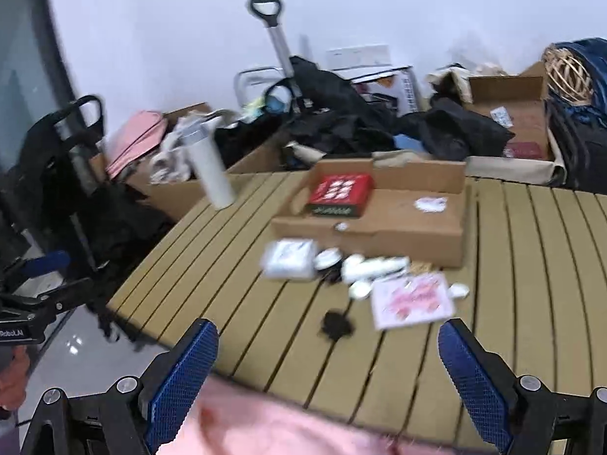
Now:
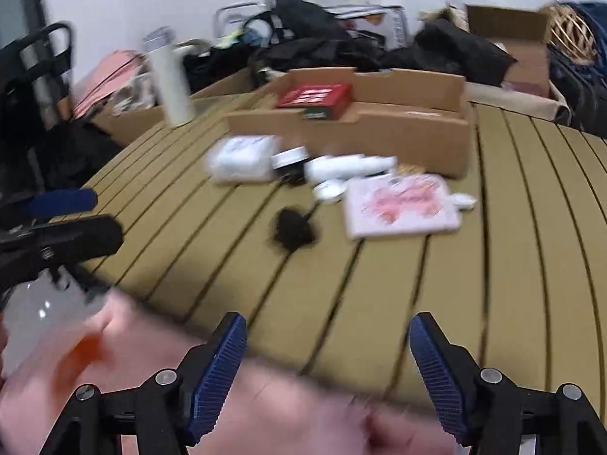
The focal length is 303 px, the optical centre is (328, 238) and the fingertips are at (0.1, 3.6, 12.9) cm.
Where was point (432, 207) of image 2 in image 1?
[434, 303]
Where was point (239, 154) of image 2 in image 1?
[288, 260]
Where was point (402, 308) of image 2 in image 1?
[412, 375]
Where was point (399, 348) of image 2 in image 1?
[409, 402]
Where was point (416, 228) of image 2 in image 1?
[422, 320]
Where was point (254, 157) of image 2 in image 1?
[301, 263]
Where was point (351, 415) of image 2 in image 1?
[379, 445]
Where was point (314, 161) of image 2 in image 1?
[346, 262]
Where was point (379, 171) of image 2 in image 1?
[396, 270]
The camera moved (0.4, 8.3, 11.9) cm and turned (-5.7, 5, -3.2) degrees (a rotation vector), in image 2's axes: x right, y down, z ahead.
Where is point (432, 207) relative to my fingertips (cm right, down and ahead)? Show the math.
In image 1: (434, 303)
Lens distortion: too large to triangulate
Depth by eye ≈ 27.4 cm
Right of the camera ≈ 9.9 cm
Down from the camera ≈ -2.9 cm
From the fingertips = (right, down, depth) - fingertips = (9.9, -2.9, 27.4) - (0.1, 3.6, 12.9) = (9.8, -6.5, 14.5) cm
If I closed now, would that point be between the fingertips? no
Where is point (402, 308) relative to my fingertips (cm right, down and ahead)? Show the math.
In image 1: (412, 375)
Lens distortion: too large to triangulate
Depth by eye ≈ 22.3 cm
Right of the camera ≈ 5.7 cm
Down from the camera ≈ 5.4 cm
From the fingertips = (right, down, depth) - fingertips = (5.7, 5.4, 22.3) - (0.1, 3.6, 12.9) = (5.6, 1.8, 9.4) cm
If I closed now, would that point be between the fingertips? no
